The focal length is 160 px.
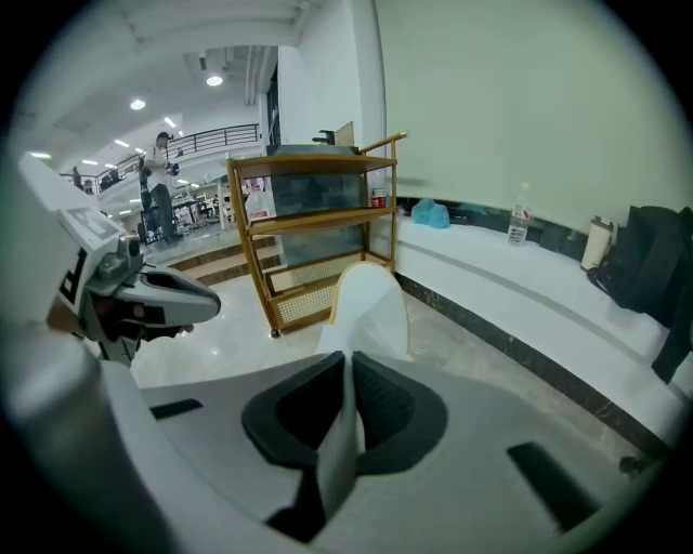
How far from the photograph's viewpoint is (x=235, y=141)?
471.7 centimetres

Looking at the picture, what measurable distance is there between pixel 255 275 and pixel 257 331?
32.2cm

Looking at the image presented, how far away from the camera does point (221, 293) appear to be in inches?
39.61

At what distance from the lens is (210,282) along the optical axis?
1116 mm

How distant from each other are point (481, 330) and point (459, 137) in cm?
87.1

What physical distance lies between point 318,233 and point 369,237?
344 millimetres

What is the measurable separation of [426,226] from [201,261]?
1.901m

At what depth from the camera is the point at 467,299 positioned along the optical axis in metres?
0.600

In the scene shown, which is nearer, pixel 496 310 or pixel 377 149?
pixel 496 310

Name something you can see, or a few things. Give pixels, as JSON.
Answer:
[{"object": "white ledge", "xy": [509, 287]}]

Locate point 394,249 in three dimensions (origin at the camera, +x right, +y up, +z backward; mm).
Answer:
(252, 115, -861)

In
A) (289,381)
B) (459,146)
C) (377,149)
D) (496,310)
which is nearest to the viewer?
(289,381)

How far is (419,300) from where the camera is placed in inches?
33.38

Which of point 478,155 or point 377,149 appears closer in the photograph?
point 478,155

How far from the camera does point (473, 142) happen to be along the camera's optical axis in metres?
0.490

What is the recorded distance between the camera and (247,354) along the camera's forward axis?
0.581m

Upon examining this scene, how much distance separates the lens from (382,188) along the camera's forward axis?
0.928 meters

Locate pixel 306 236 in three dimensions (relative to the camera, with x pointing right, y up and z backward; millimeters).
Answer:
(-233, 192, -888)
